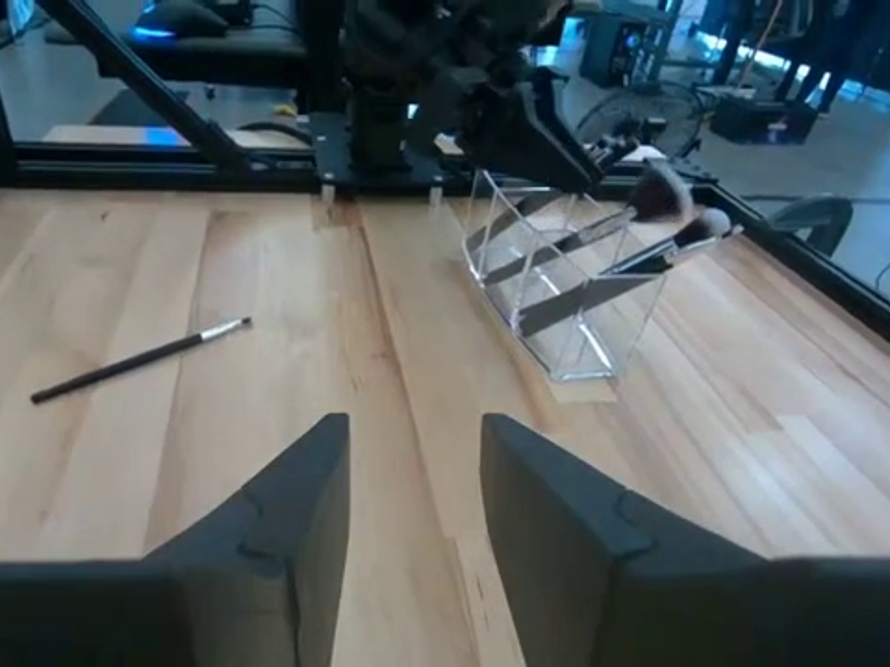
Sliding the camera sideways to centre the dark stick located at (x=186, y=343), which way should it move, right or left? Return JSON.
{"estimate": "left"}
Pulling the dark stick located at (x=186, y=343) to centre it in the picture: is the trailing edge its left or right side? Return JSON.
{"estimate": "left"}
